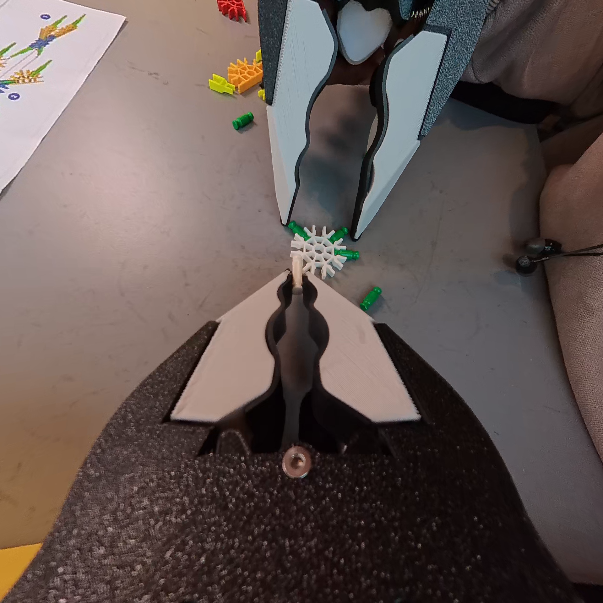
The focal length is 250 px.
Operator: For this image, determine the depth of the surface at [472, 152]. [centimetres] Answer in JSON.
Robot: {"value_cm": 23.0}
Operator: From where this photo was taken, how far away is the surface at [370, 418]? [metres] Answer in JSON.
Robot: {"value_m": 0.064}
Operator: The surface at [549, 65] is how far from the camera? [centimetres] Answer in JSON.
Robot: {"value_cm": 20.6}
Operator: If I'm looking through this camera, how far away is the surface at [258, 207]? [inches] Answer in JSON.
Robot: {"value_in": 7.0}
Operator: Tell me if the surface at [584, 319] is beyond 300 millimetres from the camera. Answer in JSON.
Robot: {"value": false}
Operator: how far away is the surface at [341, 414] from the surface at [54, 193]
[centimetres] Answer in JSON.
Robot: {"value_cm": 21.3}
